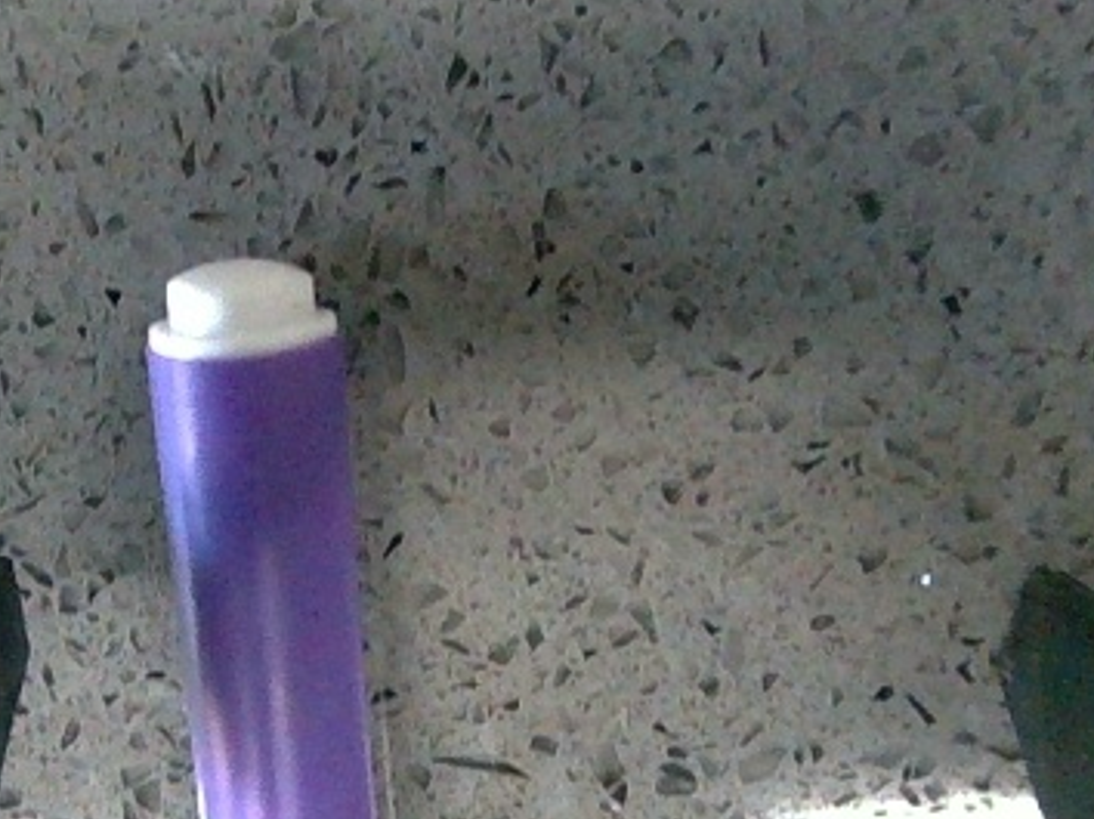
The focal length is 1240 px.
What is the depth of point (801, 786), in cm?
10.6
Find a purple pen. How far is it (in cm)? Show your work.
Position in the image: (248, 375)
Endpoints: (190, 678), (363, 664)
Size in the image = √((363 − 190)² + (678 − 664)²) = 174 px
Real size ≈ 1.4 cm
Distance from the camera = focal length × real size ÷ size in the image = 1240 × 1.4 ÷ 174 = 10.0 cm
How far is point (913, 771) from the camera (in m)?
0.10
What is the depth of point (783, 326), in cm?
10.1
